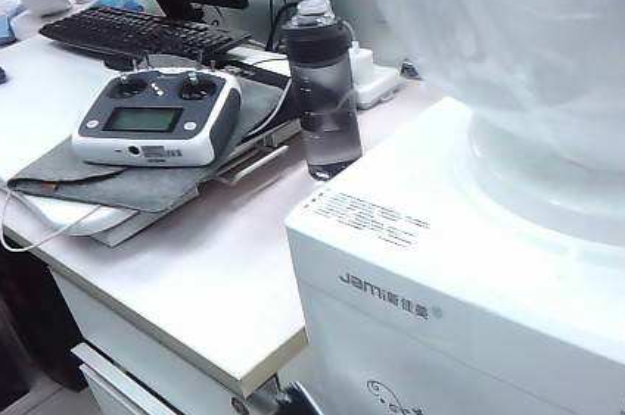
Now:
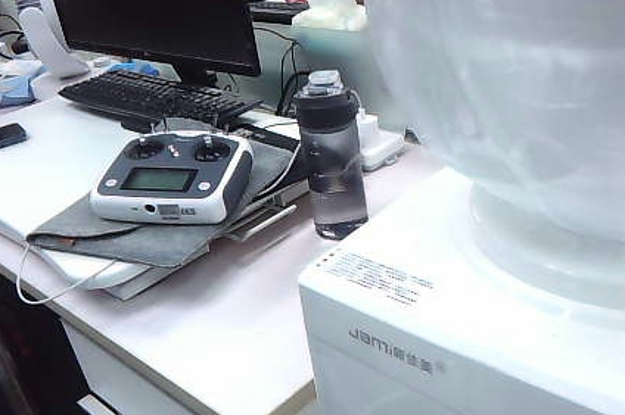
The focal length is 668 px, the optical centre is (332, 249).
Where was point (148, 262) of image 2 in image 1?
[133, 207]
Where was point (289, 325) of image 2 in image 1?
[282, 270]
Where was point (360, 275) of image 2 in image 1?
[351, 216]
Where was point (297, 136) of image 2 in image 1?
[287, 72]
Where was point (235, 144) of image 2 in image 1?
[221, 82]
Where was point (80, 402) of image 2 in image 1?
[73, 350]
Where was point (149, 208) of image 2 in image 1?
[133, 150]
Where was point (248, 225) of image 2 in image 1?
[238, 168]
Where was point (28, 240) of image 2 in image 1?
[10, 186]
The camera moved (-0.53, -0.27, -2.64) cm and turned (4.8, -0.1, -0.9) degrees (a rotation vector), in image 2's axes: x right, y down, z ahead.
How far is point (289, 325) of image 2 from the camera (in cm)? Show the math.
Match in image 1: (282, 270)
Lens distortion: small
Corrected for the turn = (282, 270) rotated by (-4.8, 0.1, 0.9) degrees = (282, 326)
Parallax in x = 282 − 289 = -7 px, too small to triangulate
Depth by eye ≈ 70.9 cm
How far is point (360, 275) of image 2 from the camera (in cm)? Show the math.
Match in image 1: (351, 216)
Lens distortion: small
Corrected for the turn = (351, 216) rotated by (-4.8, 0.1, 0.9) degrees = (352, 272)
Parallax in x = 352 − 360 = -8 px, too small to triangulate
Depth by eye ≈ 39.8 cm
